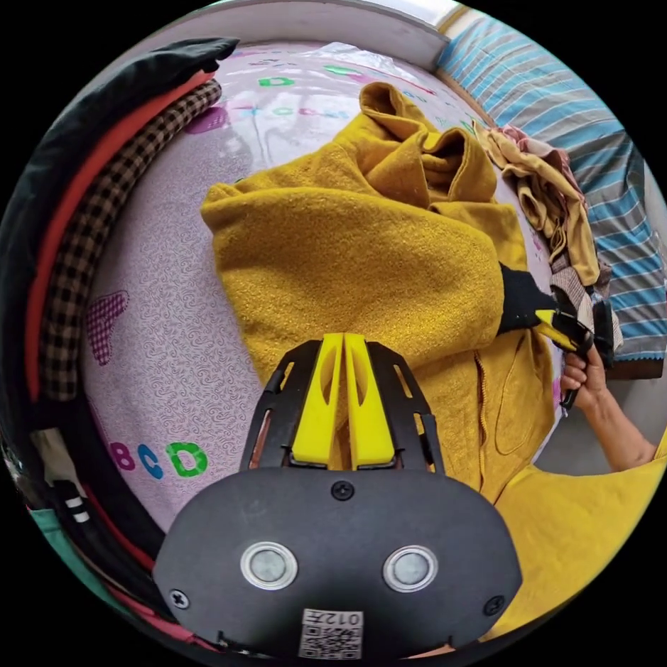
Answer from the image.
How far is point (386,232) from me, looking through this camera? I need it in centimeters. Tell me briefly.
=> Maybe 17.1cm.
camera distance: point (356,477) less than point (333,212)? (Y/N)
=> Y
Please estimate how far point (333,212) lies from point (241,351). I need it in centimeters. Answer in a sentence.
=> The distance is about 16.2cm.
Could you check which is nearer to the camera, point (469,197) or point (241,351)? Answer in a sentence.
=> Point (241,351) is in front.
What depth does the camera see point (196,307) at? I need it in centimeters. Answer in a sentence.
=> Point (196,307) sits about 18.6cm away.
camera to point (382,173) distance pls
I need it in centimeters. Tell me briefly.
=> Around 21.1cm.
